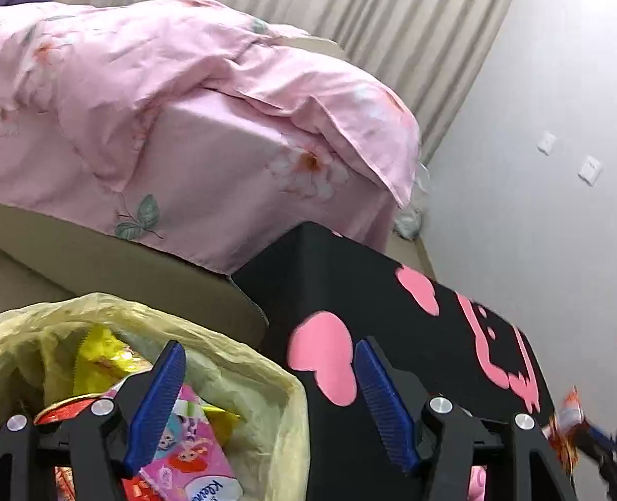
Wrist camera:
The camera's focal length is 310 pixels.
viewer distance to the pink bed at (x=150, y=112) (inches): 14.3
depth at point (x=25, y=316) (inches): 5.1
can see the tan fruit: No.
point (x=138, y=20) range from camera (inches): 12.8
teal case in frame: No.
